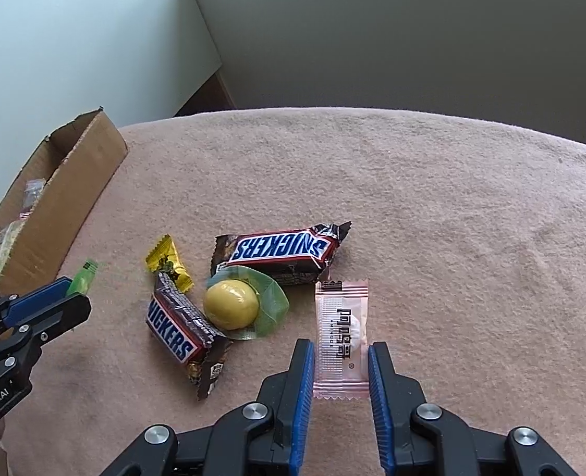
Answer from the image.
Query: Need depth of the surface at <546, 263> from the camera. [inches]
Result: Around 5.4in.
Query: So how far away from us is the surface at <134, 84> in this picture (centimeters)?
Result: Around 52.1cm.
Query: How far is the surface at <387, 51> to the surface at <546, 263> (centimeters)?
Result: Around 59.0cm.
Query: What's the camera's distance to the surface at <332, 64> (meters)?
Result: Around 0.641m.
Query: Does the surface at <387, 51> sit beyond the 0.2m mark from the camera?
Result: Yes.
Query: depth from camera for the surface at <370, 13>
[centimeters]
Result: Around 50.7cm.
